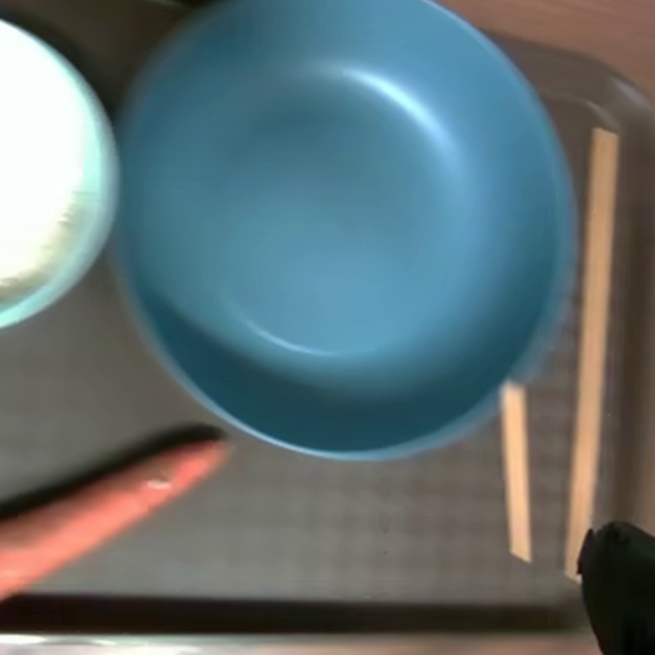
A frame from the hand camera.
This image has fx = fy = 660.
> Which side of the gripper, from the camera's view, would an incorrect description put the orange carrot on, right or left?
right
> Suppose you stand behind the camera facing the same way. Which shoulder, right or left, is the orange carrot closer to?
left
